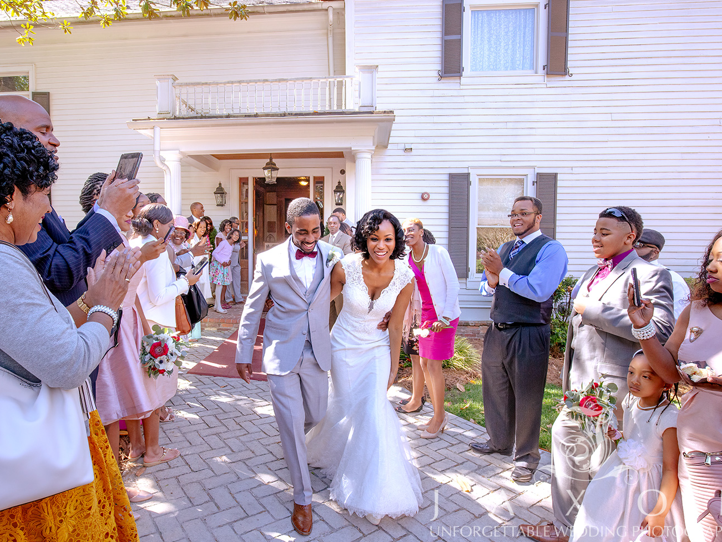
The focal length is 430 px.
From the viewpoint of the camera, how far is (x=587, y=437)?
2872 mm

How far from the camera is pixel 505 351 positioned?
377cm

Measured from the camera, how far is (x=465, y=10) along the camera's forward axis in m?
9.53

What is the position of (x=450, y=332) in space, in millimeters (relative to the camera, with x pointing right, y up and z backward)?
(911, -635, -4513)

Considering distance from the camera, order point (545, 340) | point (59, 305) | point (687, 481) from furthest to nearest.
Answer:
point (545, 340) > point (687, 481) > point (59, 305)

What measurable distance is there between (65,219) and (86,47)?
4.47 metres

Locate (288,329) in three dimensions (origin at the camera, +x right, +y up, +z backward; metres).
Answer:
(-0.54, -0.43, -3.10)

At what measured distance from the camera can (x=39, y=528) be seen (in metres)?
1.37

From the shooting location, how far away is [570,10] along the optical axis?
377 inches

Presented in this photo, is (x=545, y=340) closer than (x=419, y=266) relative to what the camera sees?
Yes

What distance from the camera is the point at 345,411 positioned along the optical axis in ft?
11.1

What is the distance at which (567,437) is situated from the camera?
2.92 metres

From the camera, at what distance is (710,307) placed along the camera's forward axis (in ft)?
7.40

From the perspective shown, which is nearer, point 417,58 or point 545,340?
point 545,340

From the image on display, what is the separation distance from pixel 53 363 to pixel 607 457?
301cm

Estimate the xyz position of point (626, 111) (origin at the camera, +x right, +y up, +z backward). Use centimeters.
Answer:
(573, 347, -973)

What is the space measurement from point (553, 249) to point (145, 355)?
3.46 m

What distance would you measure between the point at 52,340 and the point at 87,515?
693 mm

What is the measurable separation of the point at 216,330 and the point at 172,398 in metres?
3.41

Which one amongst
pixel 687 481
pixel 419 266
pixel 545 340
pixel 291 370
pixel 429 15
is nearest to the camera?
pixel 687 481

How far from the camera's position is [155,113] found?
10670 millimetres

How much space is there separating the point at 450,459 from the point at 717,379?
8.27ft

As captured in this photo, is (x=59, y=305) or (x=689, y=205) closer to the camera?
(x=59, y=305)
